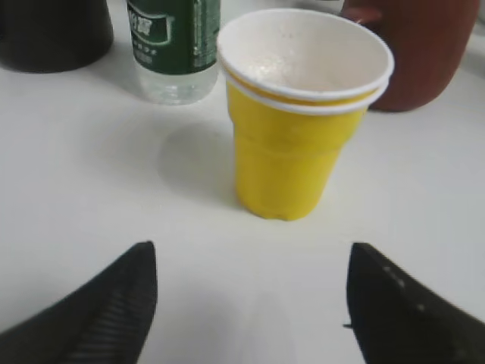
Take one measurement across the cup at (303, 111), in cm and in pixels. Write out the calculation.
Actual span ~ 5.5 cm
Edge pixels: (233, 121), (372, 102)
Span in pixels = sqrt((372 - 233)**2 + (121 - 102)**2) = 140 px
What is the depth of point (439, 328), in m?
0.072
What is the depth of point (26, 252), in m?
0.169
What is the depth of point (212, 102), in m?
0.262
